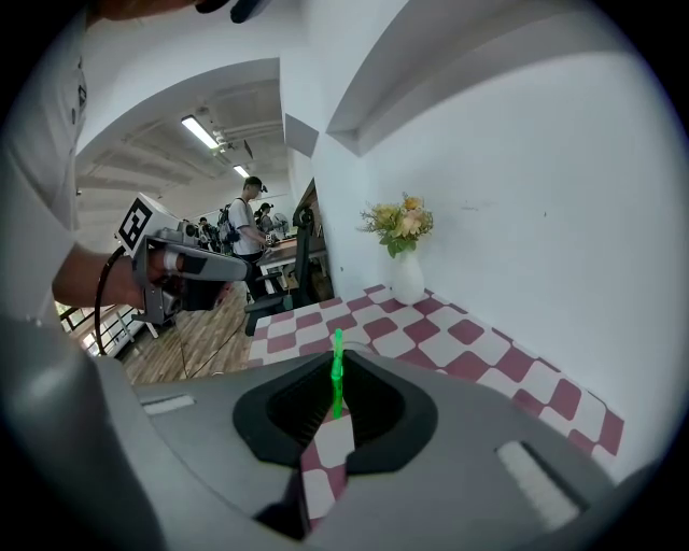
Range to point [430, 335] in m? 0.364
farther from camera: point [215, 330] than the star stick @ [338, 371]? yes
I'm wondering how far point [446, 362] is from the star stick @ [338, 371]. Measure in m. 0.316
What's the distance from my viewpoint to point [380, 187] in m? 0.670
what is distance of point [380, 172] to the camera
Measure in m. 0.636
What's the distance from my viewpoint to point [446, 362] in m? 0.285
How much distance separates the camera from point [467, 219] in m? 0.340
How far apart, point to point, are point [430, 335] and point [215, 330] in m? 2.381
